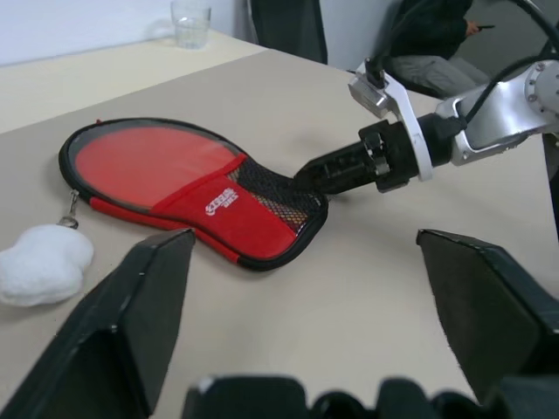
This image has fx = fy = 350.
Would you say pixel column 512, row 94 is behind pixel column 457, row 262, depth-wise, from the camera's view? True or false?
true

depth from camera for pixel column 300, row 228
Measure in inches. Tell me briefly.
Pixel column 300, row 228 is at a depth of 12 in.

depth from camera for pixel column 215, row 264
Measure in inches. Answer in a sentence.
From where the picture was taken, pixel column 215, row 264 is about 11 in away.

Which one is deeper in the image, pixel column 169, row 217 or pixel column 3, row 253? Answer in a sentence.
Ranking pixel column 3, row 253 and pixel column 169, row 217 by depth, the farther comes out as pixel column 169, row 217.

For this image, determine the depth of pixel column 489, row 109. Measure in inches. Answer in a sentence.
From the look of it, pixel column 489, row 109 is 11 in from the camera.

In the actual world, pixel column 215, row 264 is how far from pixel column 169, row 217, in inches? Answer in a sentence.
Going straight from pixel column 215, row 264 to pixel column 169, row 217 covers 2 in.

